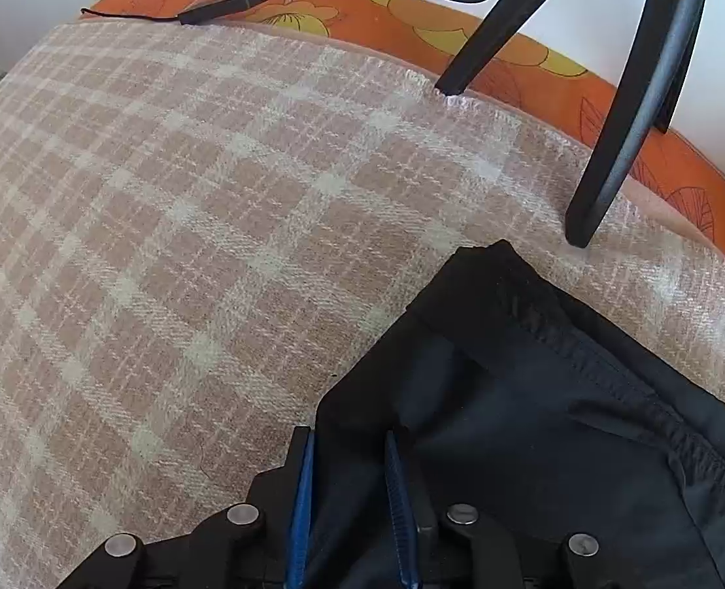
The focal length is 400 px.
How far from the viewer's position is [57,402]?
0.129 metres

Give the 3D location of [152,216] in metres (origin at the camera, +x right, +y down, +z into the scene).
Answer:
(-0.090, -0.036, 0.156)

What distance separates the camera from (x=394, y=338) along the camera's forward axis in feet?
0.419

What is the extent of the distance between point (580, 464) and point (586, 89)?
0.688 feet

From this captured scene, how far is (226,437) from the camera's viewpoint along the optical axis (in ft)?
0.409

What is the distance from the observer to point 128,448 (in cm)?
12.3

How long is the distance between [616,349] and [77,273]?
0.726ft

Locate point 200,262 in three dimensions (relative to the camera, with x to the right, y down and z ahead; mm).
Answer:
(-62, -13, 147)

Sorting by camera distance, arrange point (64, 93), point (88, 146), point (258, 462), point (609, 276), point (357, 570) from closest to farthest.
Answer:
point (357, 570) → point (258, 462) → point (609, 276) → point (88, 146) → point (64, 93)

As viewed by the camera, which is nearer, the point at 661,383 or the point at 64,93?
the point at 661,383

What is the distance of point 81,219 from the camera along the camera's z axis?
0.521 ft

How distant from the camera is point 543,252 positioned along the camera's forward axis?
146 millimetres

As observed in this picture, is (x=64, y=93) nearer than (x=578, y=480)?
No

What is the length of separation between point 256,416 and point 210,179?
10.2 cm

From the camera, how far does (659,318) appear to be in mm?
136

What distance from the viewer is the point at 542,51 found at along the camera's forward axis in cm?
20.5

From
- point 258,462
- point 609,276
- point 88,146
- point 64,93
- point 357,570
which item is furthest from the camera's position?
point 64,93

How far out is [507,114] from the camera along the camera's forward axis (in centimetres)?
16.9

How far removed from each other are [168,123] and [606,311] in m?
0.218

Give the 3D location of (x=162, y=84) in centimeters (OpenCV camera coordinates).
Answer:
(-11.2, -12.4, 18.9)

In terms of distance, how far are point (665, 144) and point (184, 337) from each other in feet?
0.916

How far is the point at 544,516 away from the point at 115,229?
202 mm

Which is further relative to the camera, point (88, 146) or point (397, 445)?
point (88, 146)
